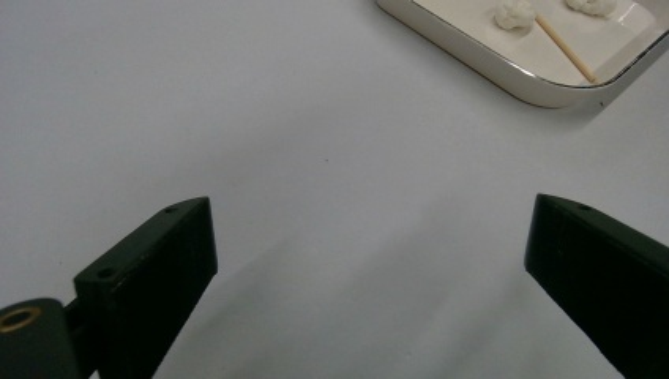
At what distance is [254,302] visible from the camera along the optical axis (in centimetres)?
11.5

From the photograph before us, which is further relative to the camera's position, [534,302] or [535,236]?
[534,302]

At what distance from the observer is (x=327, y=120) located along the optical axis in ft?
0.522

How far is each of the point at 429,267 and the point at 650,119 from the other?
0.471 feet

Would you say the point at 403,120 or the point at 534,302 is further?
the point at 403,120

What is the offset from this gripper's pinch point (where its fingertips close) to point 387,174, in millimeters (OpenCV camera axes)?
(12, -14, 31)

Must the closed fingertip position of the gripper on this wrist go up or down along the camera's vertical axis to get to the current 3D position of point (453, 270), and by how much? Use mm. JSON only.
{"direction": "down", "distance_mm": 22}

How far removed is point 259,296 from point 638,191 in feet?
0.528

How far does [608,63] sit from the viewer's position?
0.186 metres

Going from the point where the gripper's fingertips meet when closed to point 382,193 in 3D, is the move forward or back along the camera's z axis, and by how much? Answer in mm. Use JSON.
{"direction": "forward", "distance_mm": 25}

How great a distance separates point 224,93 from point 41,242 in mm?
94

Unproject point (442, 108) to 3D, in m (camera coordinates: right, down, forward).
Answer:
(0.052, -0.040, 0.166)

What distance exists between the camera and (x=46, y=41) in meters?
0.182

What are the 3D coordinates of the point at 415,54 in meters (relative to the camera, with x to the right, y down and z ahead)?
(0.044, -0.074, 0.187)

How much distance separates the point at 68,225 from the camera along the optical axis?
127 millimetres

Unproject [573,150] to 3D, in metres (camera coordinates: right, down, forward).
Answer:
(0.109, -0.018, 0.155)

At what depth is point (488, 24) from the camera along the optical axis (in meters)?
0.202

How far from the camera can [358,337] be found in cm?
11.0

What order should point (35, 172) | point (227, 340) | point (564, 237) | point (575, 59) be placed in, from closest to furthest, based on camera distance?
point (564, 237) → point (227, 340) → point (35, 172) → point (575, 59)

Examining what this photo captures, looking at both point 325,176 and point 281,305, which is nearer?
point 281,305

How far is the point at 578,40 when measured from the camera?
0.644 feet

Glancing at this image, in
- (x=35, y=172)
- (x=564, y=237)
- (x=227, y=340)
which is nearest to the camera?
(x=564, y=237)

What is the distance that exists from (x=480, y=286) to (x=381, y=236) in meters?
0.039

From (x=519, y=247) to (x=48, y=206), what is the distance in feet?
0.593

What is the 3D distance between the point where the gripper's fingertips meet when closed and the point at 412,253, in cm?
2.8

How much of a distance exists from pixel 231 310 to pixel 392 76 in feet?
0.438

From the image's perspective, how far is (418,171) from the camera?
0.146m
